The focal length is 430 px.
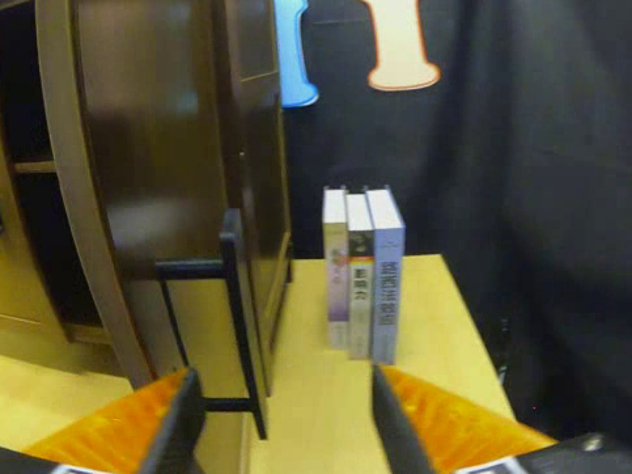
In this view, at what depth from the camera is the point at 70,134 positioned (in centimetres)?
9.1

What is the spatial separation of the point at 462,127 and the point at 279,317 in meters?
0.626

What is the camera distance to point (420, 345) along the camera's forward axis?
608 mm

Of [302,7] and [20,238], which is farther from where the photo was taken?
[302,7]

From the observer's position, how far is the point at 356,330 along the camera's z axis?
0.572 meters

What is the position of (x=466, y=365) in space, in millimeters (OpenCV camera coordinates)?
(214, 211, 545)

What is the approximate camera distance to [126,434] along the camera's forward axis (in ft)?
0.312

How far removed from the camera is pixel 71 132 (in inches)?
3.56

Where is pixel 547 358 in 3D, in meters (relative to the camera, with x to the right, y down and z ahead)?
(0.465, 0.289, 0.722)

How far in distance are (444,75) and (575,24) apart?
379 mm

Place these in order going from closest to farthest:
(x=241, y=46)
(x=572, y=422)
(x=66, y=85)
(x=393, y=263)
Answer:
(x=66, y=85) → (x=241, y=46) → (x=393, y=263) → (x=572, y=422)

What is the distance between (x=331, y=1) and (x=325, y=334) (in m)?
0.761

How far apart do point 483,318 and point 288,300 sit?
0.595 m

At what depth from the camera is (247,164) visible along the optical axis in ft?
1.309

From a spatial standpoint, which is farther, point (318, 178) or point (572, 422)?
point (318, 178)

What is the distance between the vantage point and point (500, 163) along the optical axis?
0.873 meters

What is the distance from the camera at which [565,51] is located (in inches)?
21.31

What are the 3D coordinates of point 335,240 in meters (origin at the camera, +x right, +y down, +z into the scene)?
(0.025, 0.005, 0.534)

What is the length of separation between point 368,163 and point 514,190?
1.146 feet

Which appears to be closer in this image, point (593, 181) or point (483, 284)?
point (593, 181)

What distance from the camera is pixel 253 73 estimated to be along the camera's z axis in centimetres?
41.9

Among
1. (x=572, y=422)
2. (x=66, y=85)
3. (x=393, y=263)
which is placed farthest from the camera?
(x=572, y=422)

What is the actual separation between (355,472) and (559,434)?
1.747 ft
